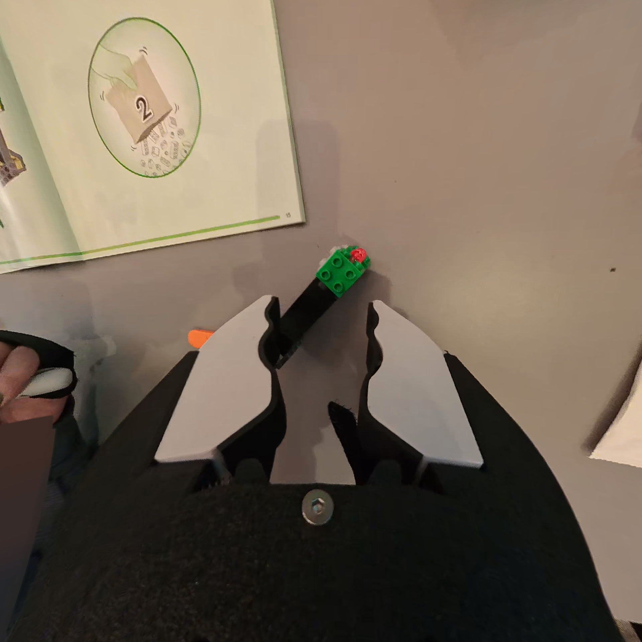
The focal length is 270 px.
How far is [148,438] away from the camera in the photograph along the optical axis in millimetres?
64

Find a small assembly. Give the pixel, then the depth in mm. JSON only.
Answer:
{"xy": [342, 273], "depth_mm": 125}

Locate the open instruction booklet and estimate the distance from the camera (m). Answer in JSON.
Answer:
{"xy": [215, 145], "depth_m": 0.172}

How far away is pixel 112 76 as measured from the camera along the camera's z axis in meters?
0.175

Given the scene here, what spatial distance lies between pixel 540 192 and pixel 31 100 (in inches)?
13.32

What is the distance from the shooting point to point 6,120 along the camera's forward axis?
0.190 m

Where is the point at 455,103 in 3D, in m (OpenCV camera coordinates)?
(0.068, -0.110, 0.137)

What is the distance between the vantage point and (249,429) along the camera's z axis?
0.067 meters

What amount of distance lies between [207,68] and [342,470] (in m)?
0.295

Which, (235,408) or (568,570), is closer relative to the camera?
(568,570)

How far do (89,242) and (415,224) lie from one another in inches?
9.93

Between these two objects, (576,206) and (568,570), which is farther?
(576,206)

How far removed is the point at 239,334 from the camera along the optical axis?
9.9 cm

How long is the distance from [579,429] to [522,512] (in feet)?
0.560

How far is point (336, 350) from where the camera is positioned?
19.5cm

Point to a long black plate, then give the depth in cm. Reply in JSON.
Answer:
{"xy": [304, 323], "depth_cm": 14.6}

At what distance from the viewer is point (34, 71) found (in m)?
0.186

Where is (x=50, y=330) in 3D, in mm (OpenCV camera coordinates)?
(-267, 9, 266)

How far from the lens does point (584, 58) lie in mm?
120

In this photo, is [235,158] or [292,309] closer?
[292,309]
